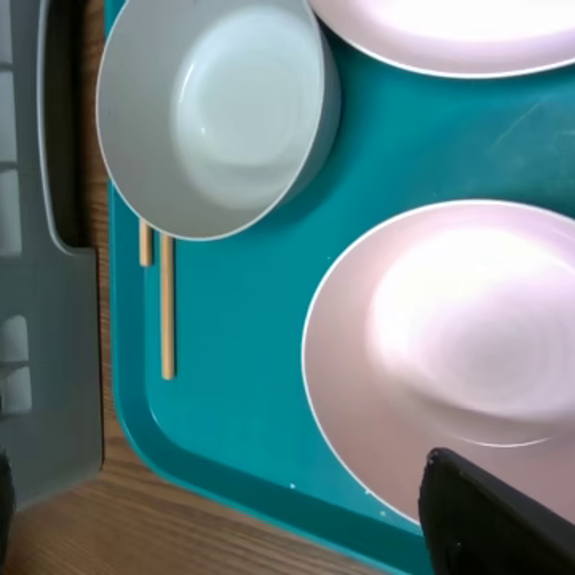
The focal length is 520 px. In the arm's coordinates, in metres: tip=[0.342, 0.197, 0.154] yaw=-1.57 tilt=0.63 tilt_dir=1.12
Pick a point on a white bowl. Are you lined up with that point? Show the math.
White bowl: pixel (500, 350)
Where the gripper would land if lowered straight down: (412, 319)
Error right in the image ~ 0.034 m
Error up in the image ~ -0.009 m
Image right, in the arm's axes = (cos(yaw), sin(yaw)) = (cos(-1.57), sin(-1.57)) = (0.001, -1.000)
Image up, in the arm's axes = (-sin(yaw), cos(yaw)) = (1.000, 0.001)
Move = error right * image right + error up * image up = 0.034 * (0.001, -1.000) + (-0.009) * (1.000, 0.001) = (-0.009, -0.034) m
New position = tip + move = (0.342, 0.197) + (-0.009, -0.034) = (0.333, 0.163) m
Distance to move = sqrt((-0.009)**2 + (-0.034)**2) = 0.035 m
Lined up (within 0.02 m)? 0.035 >= 0.02, so no
